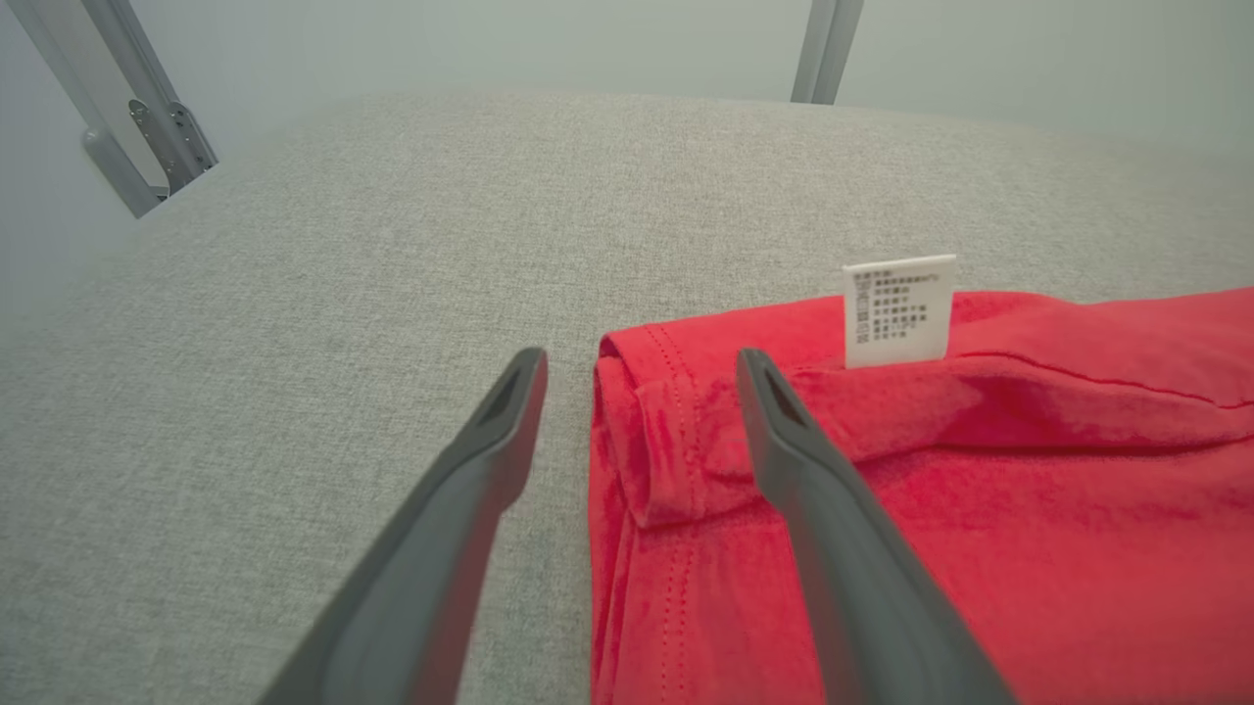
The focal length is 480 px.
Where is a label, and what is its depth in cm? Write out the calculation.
Position in the image: (897, 309)
Endpoints: (845, 316), (952, 306)
Size in the image = sqrt((952 - 845)^2 + (316 - 306)^2) = 107 px
True size: about 2.7 cm
Depth = focal length * true size / size in the image = 480 * 2.7 / 107 = 12.1 cm
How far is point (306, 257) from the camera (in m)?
0.228
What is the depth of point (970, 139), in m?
0.342
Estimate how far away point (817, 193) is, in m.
0.268
